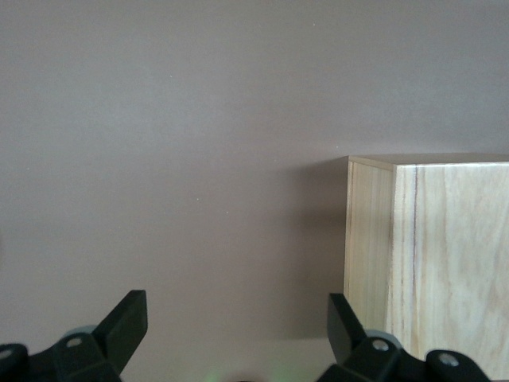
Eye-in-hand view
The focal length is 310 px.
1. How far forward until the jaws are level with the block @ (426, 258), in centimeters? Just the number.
27.5
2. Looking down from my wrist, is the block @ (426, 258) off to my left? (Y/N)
N.
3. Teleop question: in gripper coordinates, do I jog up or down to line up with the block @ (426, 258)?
down
